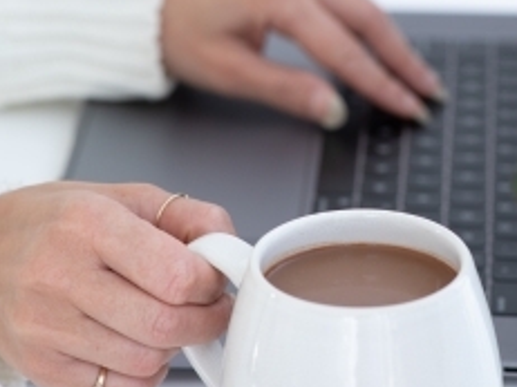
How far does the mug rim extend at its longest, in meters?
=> 0.075 meters
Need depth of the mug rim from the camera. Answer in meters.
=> 0.783 meters
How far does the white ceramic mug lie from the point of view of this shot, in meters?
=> 0.730 meters
